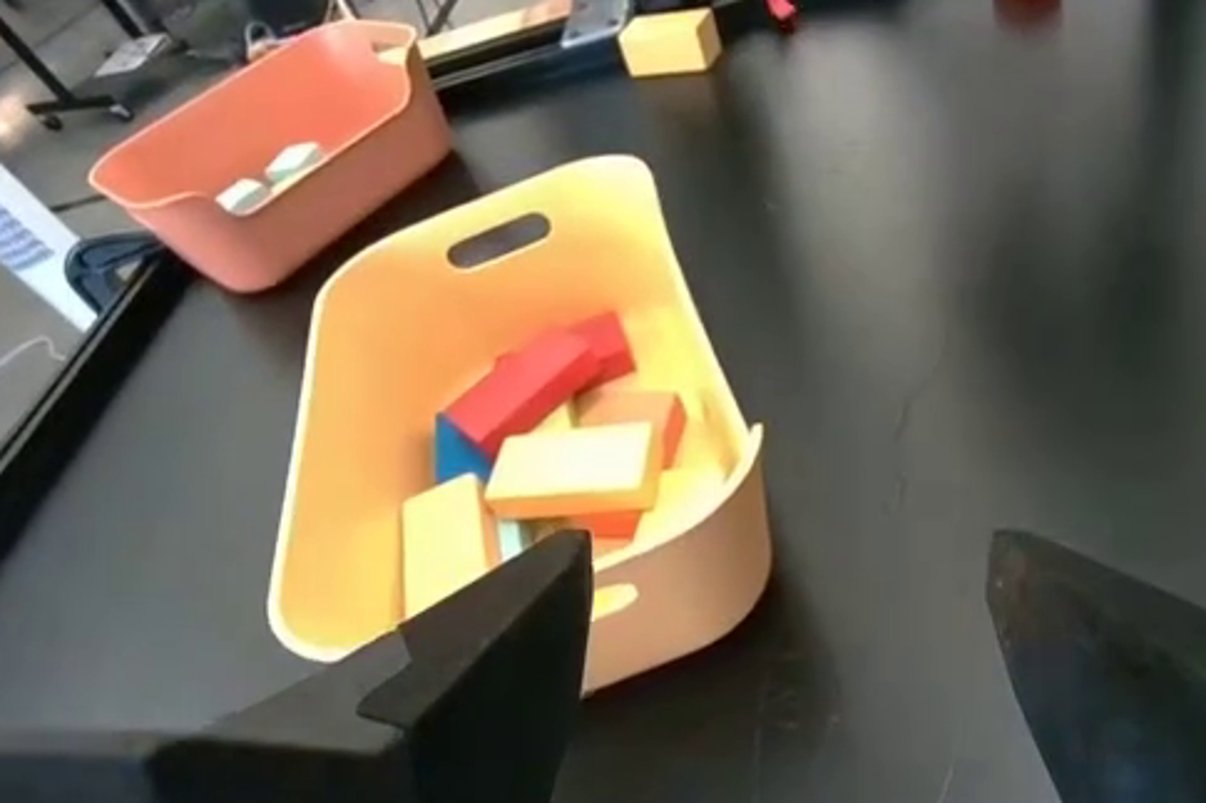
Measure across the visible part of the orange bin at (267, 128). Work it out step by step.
True size ~ 19.8 cm
Edge pixels: (161, 238), (427, 63)
Size in pixels = sqrt((427 - 161)**2 + (238 - 63)**2) = 318 px
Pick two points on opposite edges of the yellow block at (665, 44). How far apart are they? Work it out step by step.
True size ~ 6.8 cm
Edge pixels: (621, 49), (720, 38)
Size in pixels = sqrt((720 - 621)**2 + (49 - 38)**2) = 100 px
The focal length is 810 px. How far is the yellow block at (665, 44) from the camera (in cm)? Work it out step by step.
Distance from the camera = focal length * true size / size in pixels = 810 * 6.8 / 100 = 55.1 cm
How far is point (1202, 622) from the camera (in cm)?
7.6
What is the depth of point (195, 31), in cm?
378.3
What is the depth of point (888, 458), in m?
0.293
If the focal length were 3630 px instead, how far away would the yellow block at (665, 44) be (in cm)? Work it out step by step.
Distance from the camera = focal length * true size / size in pixels = 3630 * 6.8 / 100 = 246.8 cm
